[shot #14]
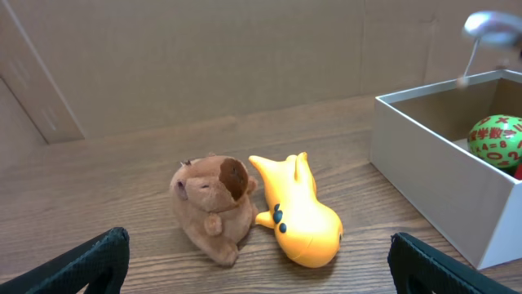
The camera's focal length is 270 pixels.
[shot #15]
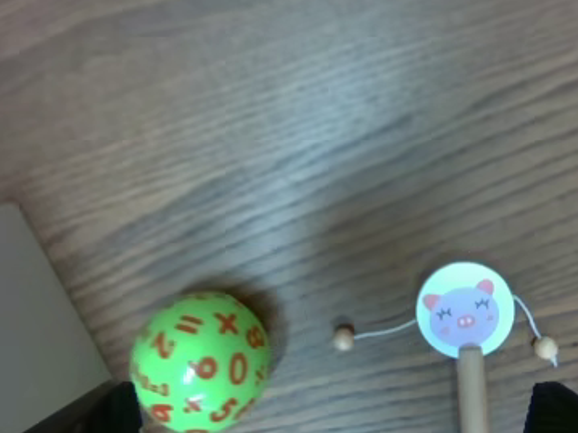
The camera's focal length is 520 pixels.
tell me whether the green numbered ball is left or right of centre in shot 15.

left

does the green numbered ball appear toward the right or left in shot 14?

right

